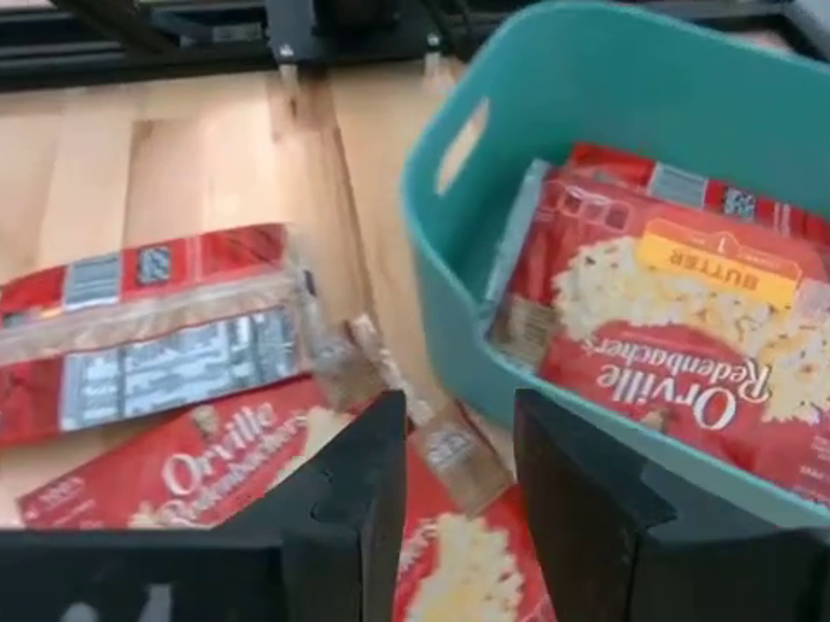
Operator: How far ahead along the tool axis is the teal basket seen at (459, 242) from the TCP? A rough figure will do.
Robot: Approximately 19 cm.
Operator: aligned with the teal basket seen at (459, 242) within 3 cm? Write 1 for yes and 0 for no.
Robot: 1
